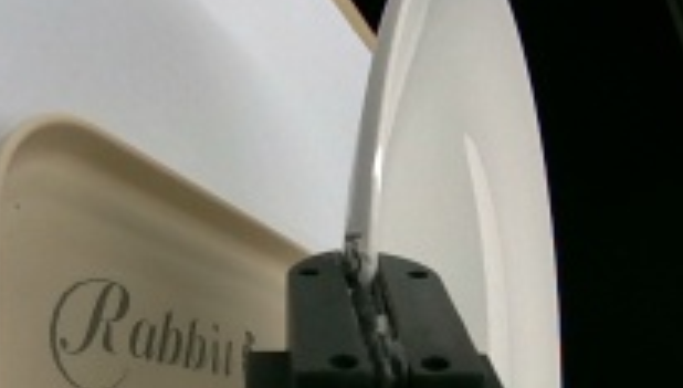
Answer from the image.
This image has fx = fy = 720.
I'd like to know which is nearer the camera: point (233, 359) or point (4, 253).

I'd say point (4, 253).

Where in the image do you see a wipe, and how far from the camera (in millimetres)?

I can't see the wipe here.

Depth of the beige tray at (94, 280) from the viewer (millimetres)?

Looks like 190mm.

